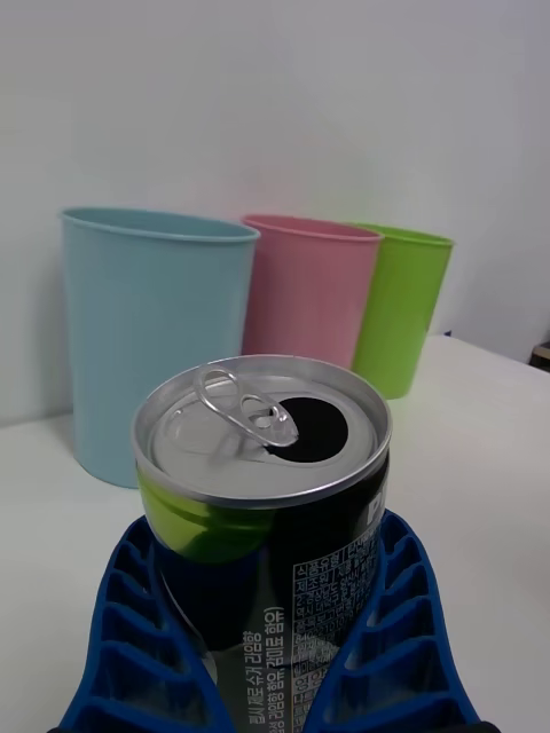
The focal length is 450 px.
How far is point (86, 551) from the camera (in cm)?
32.7
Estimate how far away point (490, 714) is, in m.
0.257
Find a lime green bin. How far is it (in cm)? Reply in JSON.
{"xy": [407, 278], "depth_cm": 56.2}
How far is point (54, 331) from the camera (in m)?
0.455
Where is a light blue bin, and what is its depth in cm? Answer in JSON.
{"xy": [138, 301], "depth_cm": 32.6}
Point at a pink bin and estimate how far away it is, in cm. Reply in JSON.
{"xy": [314, 289], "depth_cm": 46.9}
